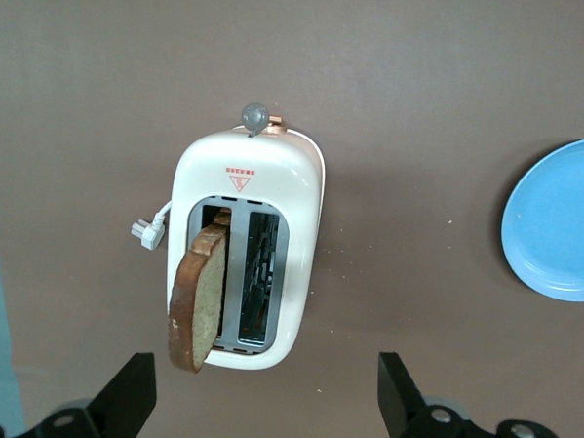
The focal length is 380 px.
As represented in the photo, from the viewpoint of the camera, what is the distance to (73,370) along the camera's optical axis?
58.3 centimetres

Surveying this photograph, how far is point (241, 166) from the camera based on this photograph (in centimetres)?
31.0

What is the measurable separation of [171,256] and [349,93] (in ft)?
0.893

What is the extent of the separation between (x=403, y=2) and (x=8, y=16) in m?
0.464

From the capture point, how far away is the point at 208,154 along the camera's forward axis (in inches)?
12.27

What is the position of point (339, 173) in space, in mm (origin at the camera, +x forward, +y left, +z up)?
(467, -59, 57)

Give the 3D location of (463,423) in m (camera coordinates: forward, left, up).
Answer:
(0.101, -0.046, -0.055)

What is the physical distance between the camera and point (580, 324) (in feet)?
1.620

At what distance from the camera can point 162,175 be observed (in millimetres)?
486

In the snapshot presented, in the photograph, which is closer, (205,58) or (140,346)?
(205,58)

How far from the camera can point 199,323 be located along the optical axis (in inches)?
11.39

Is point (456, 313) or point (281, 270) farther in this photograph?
point (456, 313)

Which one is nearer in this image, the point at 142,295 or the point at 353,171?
the point at 353,171

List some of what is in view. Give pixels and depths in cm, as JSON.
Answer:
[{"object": "white toaster", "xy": [298, 176], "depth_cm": 31.1}, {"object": "blue plate", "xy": [558, 223], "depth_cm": 45.7}]

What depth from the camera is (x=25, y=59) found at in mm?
461

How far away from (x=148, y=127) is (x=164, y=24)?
12.1cm

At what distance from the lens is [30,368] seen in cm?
58.9

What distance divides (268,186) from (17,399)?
61.0 cm
